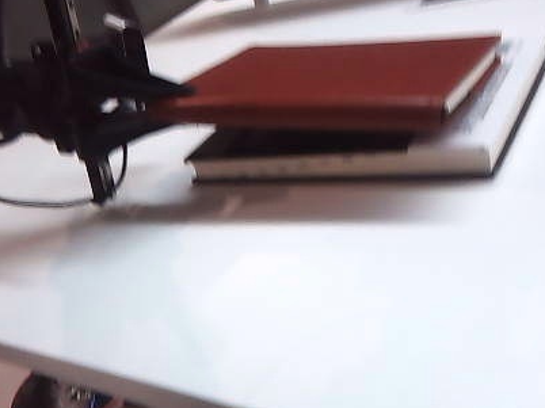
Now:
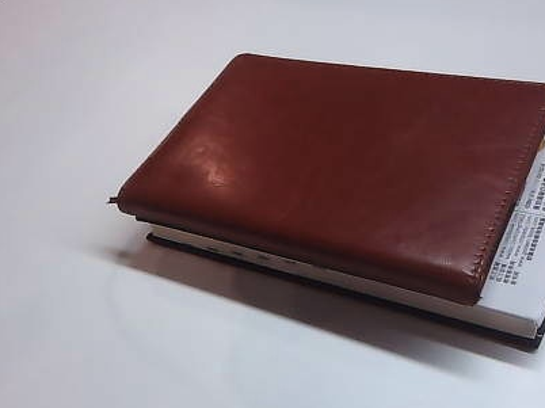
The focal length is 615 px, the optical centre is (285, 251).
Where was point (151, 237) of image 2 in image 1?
[197, 182]
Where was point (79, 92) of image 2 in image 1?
hidden
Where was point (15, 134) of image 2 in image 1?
hidden
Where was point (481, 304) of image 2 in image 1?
[447, 148]
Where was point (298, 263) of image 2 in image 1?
[310, 162]
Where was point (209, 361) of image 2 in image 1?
[243, 237]
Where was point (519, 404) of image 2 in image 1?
[483, 210]
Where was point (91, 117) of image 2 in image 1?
hidden
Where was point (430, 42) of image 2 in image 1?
hidden
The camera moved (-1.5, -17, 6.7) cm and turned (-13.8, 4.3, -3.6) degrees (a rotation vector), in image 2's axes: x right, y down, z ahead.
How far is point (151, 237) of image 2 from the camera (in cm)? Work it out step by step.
In image 1: (197, 182)
Lens distortion: small
With the camera's turn undone = (197, 182) rotated by (13.8, -4.3, 3.6) degrees = (152, 15)
Shift in y = 15 - 237 = -222 px
Pixels from centre = 15 - 251 = -236 px
Depth = (focal length * move down - pixels from centre * move ahead) / shift = (615 * (-17) - (-236) * 6.7) / (-222) = (-10455 - (-1581.2)) / (-222) = -8873.8 / (-222) = 40.0 cm
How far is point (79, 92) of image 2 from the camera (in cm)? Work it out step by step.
In image 1: hidden, so can't triangulate
Depth by eye ~ 55.4 cm
